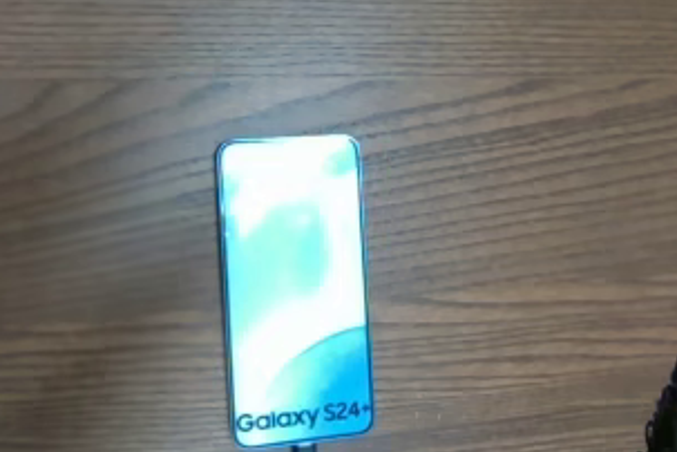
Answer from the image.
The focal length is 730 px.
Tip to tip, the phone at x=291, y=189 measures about 0.157 m.
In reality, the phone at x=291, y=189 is 0.074 m wide.
